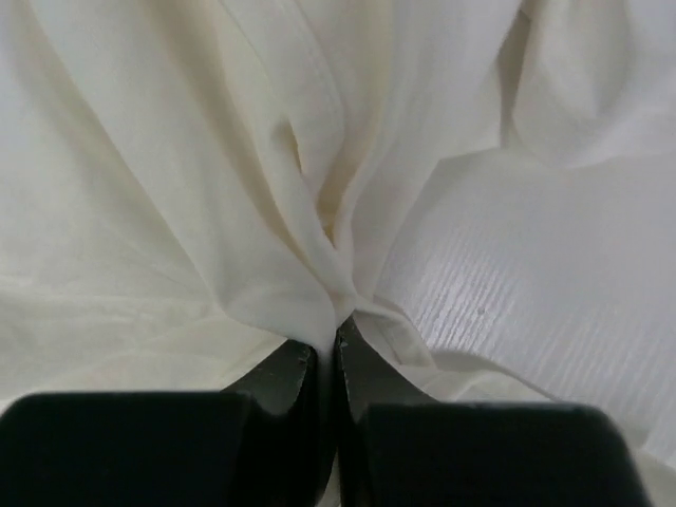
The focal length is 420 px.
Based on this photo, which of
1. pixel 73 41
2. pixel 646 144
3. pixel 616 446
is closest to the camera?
pixel 616 446

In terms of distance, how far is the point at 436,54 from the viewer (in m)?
0.108

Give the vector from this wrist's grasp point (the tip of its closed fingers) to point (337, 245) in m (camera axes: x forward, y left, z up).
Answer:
(-0.018, -0.004, 0.024)

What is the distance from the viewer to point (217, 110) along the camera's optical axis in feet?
0.392

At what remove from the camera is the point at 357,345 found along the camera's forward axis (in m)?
0.107

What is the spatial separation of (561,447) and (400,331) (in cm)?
11.8

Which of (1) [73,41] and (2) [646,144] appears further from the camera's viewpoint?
(2) [646,144]

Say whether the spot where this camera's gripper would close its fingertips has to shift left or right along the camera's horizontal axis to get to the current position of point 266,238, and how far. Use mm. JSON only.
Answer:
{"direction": "left", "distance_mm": 18}

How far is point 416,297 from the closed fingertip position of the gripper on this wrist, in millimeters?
33

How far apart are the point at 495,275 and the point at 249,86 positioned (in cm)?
10.5

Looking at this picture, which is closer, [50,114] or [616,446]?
[616,446]

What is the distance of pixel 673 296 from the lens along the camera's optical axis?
0.488 ft

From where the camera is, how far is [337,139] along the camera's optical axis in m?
0.118

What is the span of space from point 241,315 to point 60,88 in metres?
0.087

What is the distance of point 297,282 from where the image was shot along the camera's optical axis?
0.419 ft

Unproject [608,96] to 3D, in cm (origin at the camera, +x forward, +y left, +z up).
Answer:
(12.1, -8.0, 4.8)

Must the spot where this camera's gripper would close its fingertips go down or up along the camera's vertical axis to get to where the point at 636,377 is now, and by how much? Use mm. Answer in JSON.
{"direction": "down", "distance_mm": 25}

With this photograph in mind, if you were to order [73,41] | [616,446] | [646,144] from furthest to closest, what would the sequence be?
[646,144], [73,41], [616,446]

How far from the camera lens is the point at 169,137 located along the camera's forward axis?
4.64 inches

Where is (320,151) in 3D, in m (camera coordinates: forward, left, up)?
(0.118, 0.005, 0.030)

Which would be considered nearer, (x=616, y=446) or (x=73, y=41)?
(x=616, y=446)

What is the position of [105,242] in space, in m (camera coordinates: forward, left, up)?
(0.139, 0.079, 0.005)

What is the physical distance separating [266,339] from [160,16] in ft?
0.343

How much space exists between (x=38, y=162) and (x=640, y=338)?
0.717ft

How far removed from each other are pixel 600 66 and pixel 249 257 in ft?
0.386

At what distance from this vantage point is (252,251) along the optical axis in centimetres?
12.6

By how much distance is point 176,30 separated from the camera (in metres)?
0.112
